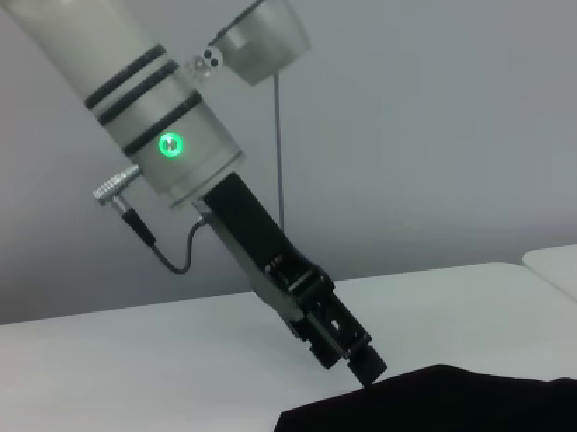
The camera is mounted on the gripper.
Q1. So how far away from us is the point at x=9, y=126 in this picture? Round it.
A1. 76 cm

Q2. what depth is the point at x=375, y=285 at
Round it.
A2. 77 cm

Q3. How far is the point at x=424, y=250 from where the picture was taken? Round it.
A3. 86 cm

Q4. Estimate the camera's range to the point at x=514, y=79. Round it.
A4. 81 cm

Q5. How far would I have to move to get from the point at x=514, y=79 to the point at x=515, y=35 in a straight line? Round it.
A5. 4 cm

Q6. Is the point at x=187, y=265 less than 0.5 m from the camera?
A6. no

